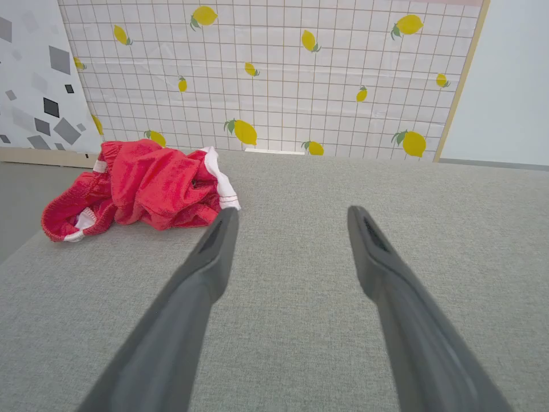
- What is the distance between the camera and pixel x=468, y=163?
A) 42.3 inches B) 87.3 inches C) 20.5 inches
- A
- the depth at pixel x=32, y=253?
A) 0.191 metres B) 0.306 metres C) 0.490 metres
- B
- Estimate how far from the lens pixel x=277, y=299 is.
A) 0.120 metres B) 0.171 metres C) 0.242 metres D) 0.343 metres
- C
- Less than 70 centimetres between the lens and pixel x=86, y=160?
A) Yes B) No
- B
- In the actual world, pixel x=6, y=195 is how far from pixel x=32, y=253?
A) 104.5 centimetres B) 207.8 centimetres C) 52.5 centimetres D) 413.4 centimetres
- A
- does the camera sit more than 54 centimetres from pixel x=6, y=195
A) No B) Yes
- B
